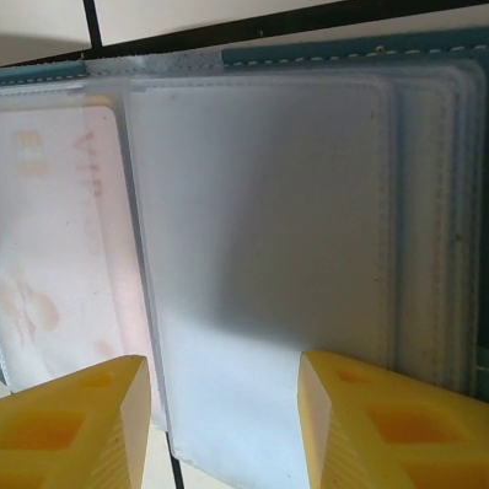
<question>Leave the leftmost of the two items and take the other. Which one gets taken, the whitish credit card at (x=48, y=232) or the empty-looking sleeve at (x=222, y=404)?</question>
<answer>The empty-looking sleeve.</answer>
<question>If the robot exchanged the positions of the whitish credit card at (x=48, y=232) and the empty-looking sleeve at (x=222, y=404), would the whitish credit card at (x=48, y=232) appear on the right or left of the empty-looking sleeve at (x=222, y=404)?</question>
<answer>Right.</answer>
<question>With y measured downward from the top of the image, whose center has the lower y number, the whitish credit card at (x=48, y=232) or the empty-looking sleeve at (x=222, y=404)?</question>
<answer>The whitish credit card.</answer>
